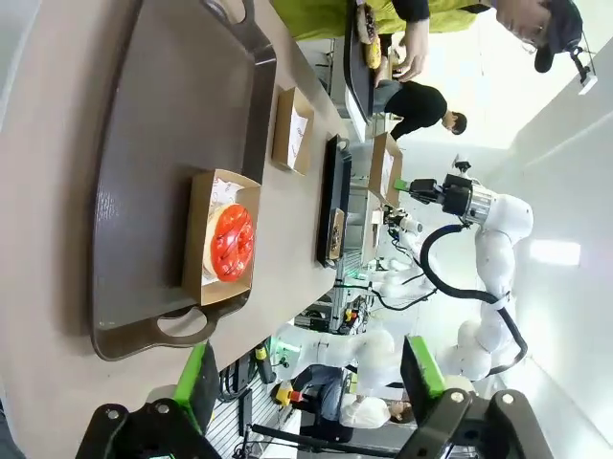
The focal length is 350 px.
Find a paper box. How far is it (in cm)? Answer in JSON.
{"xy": [290, 114], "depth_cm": 57.4}
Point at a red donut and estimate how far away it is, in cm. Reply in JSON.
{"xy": [228, 243], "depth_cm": 39.1}
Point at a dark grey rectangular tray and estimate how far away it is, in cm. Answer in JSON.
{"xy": [190, 102], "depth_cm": 34.0}
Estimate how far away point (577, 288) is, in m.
2.13
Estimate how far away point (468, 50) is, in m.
3.50
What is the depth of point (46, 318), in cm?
19.7
